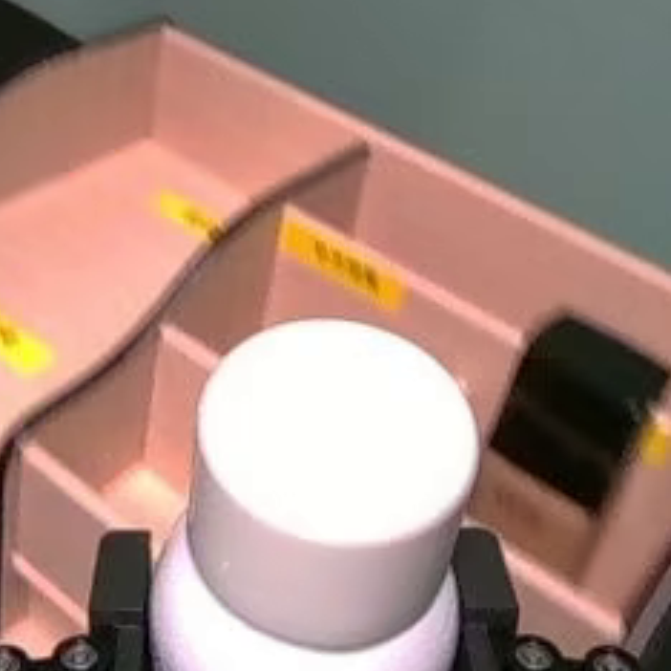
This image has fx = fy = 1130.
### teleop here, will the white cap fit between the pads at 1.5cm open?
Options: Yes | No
No

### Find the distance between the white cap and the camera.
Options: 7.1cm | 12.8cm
12.8cm

